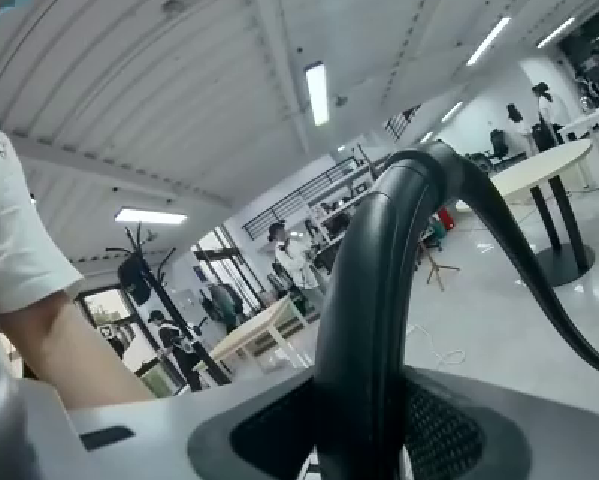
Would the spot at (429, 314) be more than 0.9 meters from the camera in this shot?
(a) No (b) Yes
(b)

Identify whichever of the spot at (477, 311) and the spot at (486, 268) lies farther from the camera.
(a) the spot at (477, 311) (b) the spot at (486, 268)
(b)

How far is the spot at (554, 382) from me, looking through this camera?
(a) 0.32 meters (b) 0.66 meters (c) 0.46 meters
(c)

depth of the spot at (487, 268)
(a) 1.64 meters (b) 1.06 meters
(a)

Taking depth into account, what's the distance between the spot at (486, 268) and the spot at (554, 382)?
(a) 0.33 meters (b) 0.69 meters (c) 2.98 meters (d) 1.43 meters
(d)

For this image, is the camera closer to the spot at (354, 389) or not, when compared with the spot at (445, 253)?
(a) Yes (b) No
(a)

